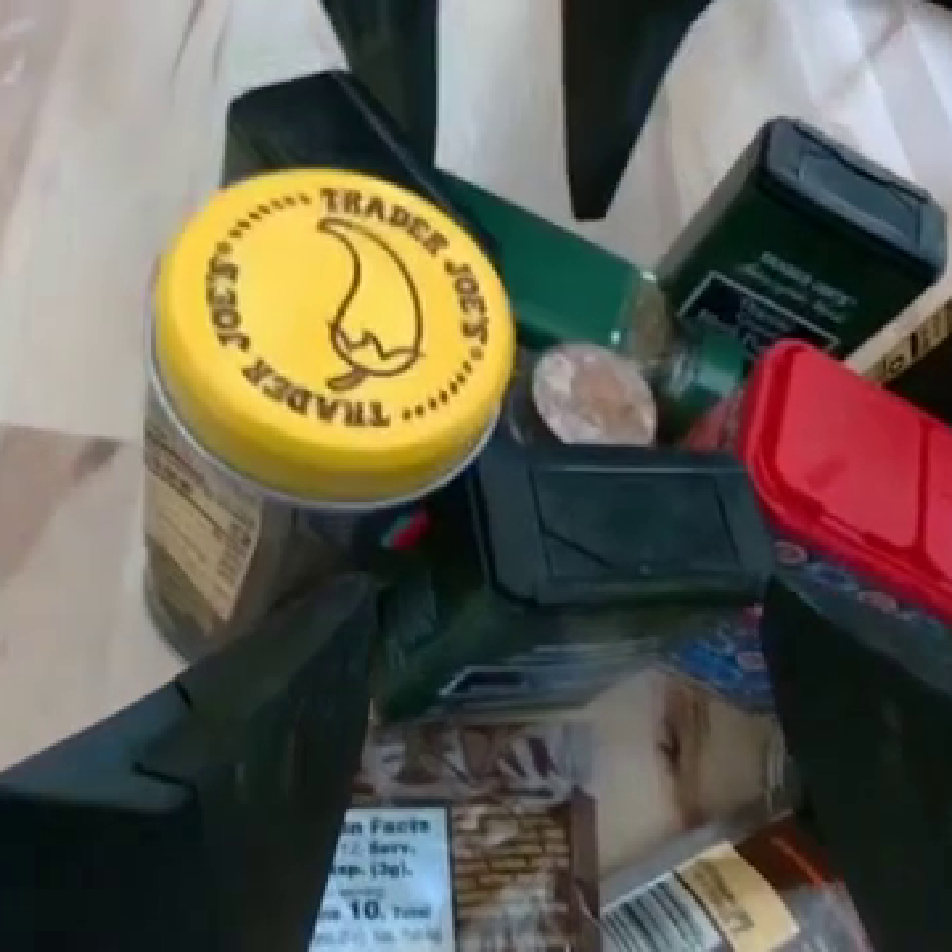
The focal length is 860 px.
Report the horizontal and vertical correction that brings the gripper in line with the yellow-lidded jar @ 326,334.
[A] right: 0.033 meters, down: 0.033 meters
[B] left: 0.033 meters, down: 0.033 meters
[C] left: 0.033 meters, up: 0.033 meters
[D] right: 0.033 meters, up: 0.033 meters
C
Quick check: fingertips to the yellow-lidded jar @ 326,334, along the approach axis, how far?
0.015 meters
